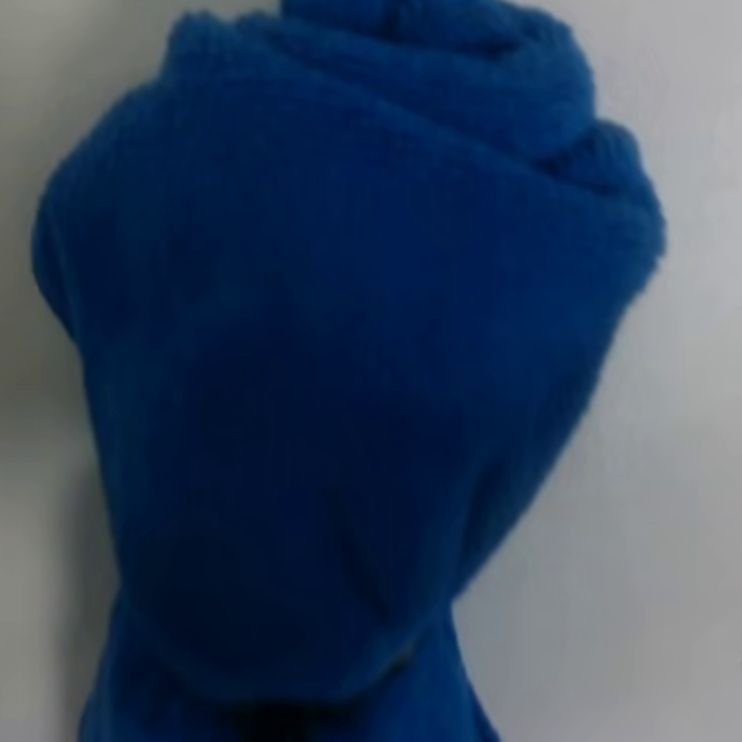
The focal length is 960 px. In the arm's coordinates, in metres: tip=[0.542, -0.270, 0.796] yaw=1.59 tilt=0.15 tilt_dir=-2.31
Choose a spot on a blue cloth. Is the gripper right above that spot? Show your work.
Blue cloth: pixel (342, 380)
Going straight down, the gripper lands at: (365, 603)
Offset right in the picture ≈ -0.002 m
Offset up in the picture ≈ 0.033 m
Picture right, in the arm's axes = (cos(yaw), sin(yaw)) = (cos(1.59), sin(1.59)) = (-0.019, 1.000)
Picture up, in the arm's axes = (-sin(yaw), cos(yaw)) = (-1.000, -0.019)
Move = offset right * picture right + offset up * picture up = -0.002 * (-0.019, 1.000) + 0.033 * (-1.000, -0.019) = (-0.033, -0.003) m
New position = tip + move = (0.542, -0.270) + (-0.033, -0.003) = (0.509, -0.273) m
Distance to move = sqrt((-0.033)^2 + (-0.003)^2) = 0.033 m
Lined up (within 0.02 m)? 0.033 >= 0.02, so no
